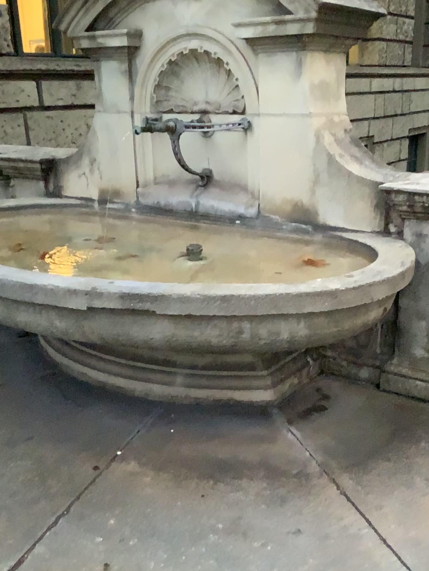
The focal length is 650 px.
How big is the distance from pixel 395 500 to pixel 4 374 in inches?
87.1

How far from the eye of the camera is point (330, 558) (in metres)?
2.14

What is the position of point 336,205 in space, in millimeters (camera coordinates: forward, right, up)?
(3324, 624, 409)

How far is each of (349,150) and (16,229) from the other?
2509 millimetres

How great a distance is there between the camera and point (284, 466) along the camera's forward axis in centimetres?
269

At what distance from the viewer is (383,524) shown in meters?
2.30

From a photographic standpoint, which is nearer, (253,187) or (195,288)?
(195,288)

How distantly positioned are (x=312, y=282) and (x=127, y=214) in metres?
2.02

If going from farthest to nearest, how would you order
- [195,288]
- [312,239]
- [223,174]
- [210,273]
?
1. [223,174]
2. [312,239]
3. [210,273]
4. [195,288]

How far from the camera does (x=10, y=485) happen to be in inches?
103

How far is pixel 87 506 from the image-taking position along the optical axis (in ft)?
8.07

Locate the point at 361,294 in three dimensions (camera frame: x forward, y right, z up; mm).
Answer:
(2565, 582, -36)

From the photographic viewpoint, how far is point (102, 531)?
2.32 m

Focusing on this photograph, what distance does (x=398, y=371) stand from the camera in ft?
10.7

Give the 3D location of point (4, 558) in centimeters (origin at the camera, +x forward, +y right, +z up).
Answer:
(220, -71, -92)

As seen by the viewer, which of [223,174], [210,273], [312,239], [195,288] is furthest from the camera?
[223,174]

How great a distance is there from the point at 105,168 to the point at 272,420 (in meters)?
2.08

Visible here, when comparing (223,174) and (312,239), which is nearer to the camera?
(312,239)

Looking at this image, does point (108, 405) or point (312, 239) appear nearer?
point (108, 405)

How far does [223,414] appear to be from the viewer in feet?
10.2

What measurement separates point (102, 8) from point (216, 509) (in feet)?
9.37

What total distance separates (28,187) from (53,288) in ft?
7.40

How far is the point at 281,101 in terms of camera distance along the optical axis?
11.1ft
